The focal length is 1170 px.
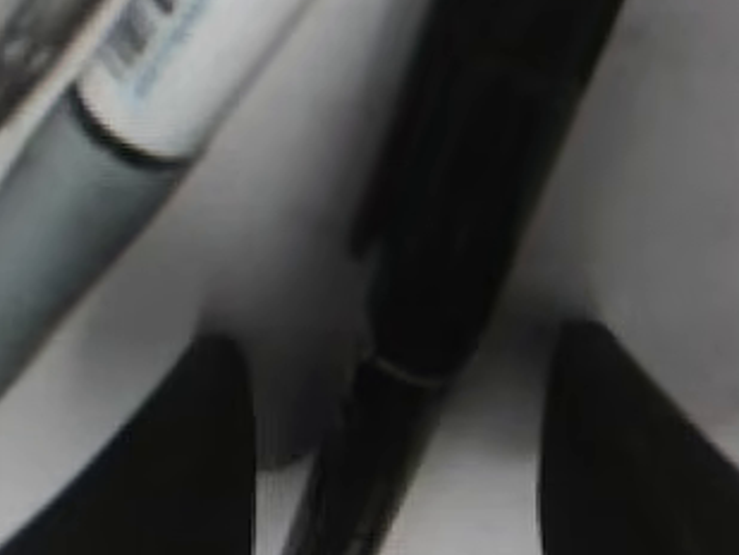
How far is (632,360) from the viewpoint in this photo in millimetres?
110

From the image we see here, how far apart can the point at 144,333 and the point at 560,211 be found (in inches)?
1.68

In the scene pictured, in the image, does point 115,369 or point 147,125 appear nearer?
point 147,125

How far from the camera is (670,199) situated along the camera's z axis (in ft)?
0.35

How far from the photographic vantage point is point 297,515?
13.0 centimetres

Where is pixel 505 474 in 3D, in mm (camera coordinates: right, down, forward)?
(15, 21, 130)

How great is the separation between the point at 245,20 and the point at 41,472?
62mm

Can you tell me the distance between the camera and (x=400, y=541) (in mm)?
136

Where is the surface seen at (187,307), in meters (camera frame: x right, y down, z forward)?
(-0.018, 0.003, 0.116)

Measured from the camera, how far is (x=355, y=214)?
109mm

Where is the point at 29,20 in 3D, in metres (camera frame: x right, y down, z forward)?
(-0.027, -0.021, 0.094)

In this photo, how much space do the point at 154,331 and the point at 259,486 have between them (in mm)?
24

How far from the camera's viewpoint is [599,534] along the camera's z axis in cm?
9.8

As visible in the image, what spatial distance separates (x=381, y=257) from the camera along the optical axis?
0.11 metres

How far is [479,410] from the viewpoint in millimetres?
124

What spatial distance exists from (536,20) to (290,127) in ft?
0.08

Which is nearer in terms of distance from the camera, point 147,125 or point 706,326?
point 147,125

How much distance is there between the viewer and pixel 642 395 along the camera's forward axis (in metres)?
0.10

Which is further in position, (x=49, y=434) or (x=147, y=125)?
(x=49, y=434)

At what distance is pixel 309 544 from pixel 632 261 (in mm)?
46
